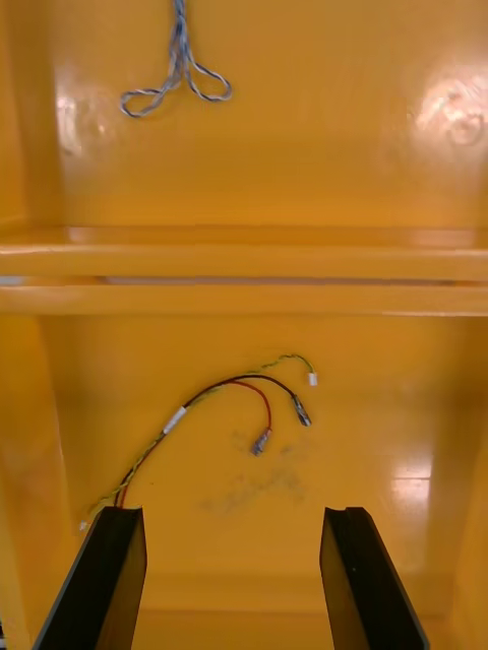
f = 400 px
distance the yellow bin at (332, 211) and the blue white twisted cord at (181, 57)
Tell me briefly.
Estimated: 11.7 centimetres.

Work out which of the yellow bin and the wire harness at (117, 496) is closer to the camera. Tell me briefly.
The yellow bin.

